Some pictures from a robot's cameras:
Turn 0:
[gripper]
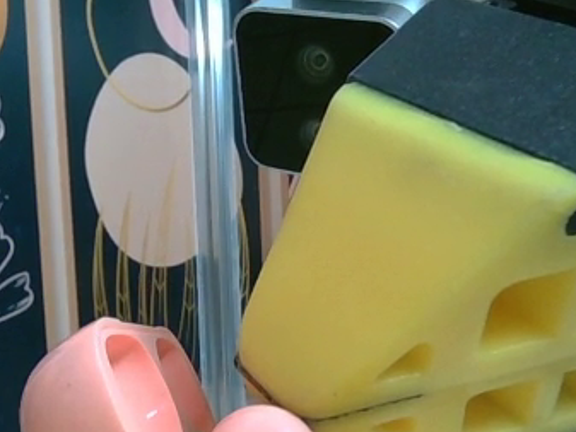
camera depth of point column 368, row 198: 78 mm.
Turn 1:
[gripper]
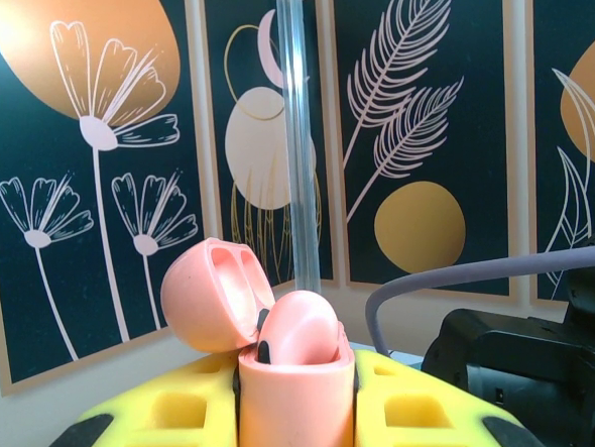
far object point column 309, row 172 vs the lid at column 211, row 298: Point column 309, row 172.
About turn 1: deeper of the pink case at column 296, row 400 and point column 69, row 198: Point column 69, row 198.
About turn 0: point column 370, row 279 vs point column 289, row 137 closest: Point column 370, row 279.
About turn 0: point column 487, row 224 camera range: 70 mm.
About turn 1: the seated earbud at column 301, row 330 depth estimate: 77 mm.
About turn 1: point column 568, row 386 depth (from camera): 180 mm.
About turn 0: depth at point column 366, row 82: 86 mm.
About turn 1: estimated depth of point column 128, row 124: 577 mm.
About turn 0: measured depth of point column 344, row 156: 81 mm.
